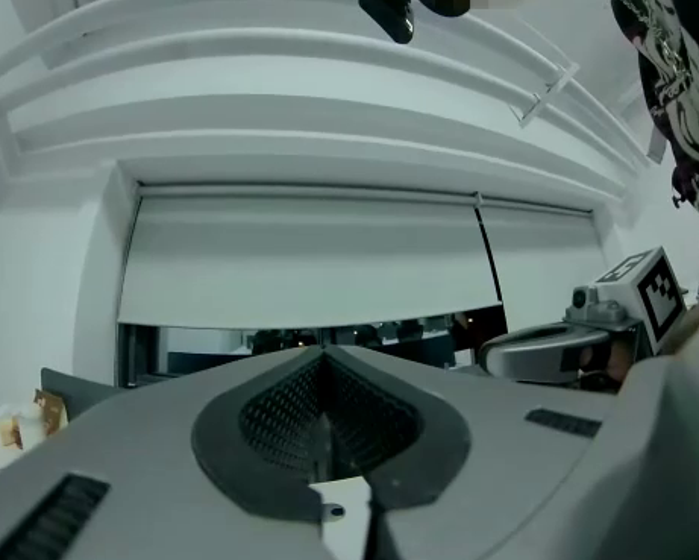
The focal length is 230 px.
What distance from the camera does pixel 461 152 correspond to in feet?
3.247

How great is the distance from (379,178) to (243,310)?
31.17 inches

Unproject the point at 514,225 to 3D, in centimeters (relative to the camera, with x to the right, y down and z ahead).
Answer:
(103.4, -29.9, 125.6)

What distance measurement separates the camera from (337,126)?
32.20 inches

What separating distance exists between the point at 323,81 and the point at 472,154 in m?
0.826

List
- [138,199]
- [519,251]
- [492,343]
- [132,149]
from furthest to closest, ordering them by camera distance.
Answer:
[519,251] > [138,199] > [132,149] > [492,343]

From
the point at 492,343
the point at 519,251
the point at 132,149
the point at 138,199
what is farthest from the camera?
the point at 519,251

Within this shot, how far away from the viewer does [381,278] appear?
0.963m

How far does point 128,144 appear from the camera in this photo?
566 millimetres

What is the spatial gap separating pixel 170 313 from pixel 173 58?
922mm

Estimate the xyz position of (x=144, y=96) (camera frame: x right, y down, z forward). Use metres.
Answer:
(-0.786, -0.685, 0.492)

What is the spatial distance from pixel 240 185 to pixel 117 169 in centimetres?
53.1

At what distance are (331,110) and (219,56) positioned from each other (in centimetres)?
46.3

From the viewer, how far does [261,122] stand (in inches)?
28.81

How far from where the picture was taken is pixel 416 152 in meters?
0.881

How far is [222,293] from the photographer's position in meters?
0.787

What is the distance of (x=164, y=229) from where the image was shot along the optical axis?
29.70 inches

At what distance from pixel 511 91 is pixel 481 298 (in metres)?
0.963

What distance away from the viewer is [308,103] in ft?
2.308

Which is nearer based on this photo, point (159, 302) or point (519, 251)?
point (159, 302)

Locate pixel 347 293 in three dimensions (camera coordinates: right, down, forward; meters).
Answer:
(-0.006, 0.055, 0.914)

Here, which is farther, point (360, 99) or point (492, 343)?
point (360, 99)
